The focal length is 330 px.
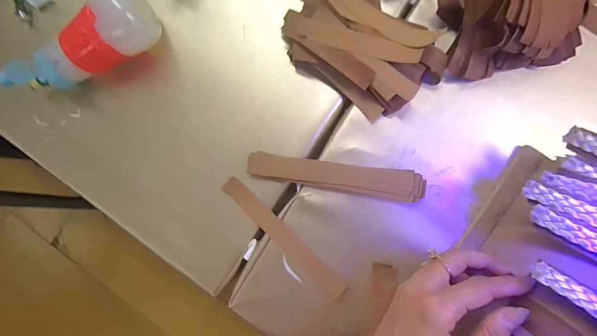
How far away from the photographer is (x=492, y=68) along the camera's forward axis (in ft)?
1.020

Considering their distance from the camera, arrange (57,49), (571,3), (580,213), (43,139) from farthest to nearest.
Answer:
(43,139), (57,49), (571,3), (580,213)

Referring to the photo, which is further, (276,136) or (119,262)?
(119,262)

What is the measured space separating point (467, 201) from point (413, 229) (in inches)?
2.34

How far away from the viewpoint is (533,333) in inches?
9.13

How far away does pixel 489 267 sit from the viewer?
25.6 centimetres

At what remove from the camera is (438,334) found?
0.745 ft

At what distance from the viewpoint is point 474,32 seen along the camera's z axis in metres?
0.296

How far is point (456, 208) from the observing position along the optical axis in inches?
12.97

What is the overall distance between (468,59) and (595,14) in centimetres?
13.3

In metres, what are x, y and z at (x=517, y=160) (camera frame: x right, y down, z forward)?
(0.212, -0.007, 0.319)

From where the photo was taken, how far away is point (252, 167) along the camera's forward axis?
0.352 m

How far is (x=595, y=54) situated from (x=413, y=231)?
245 mm

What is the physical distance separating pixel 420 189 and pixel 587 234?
0.128 metres

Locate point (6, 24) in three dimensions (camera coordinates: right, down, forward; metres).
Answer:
(-0.342, -0.168, 0.386)

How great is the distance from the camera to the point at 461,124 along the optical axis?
0.333 metres

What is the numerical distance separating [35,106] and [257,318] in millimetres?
339

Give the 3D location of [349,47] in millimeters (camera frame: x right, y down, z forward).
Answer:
(48, -114, 309)

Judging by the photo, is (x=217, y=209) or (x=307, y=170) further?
(x=217, y=209)

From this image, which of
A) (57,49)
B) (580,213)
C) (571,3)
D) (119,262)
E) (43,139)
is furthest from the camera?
(119,262)

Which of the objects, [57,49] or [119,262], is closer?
[57,49]

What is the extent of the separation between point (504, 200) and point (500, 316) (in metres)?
0.125

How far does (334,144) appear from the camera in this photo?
0.349 metres
